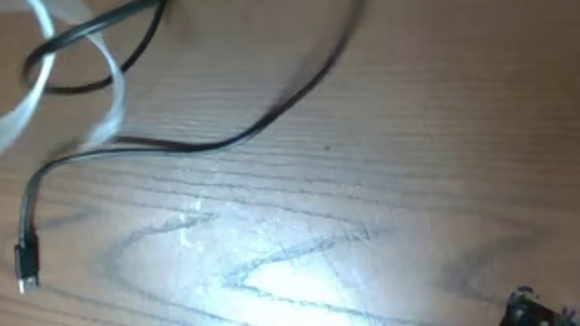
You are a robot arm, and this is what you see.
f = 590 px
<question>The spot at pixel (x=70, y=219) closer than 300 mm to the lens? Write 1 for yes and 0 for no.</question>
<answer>0</answer>
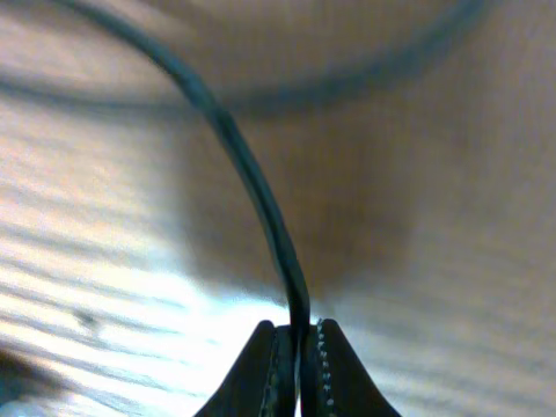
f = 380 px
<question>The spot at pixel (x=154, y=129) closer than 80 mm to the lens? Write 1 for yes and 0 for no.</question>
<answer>0</answer>
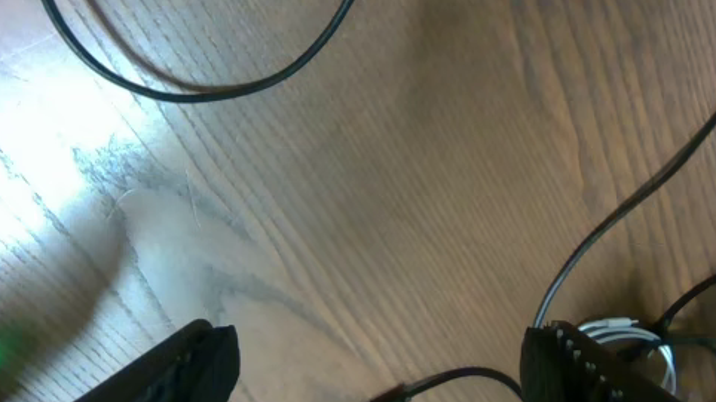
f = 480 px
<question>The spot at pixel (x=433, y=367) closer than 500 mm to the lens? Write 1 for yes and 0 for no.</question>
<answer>1</answer>
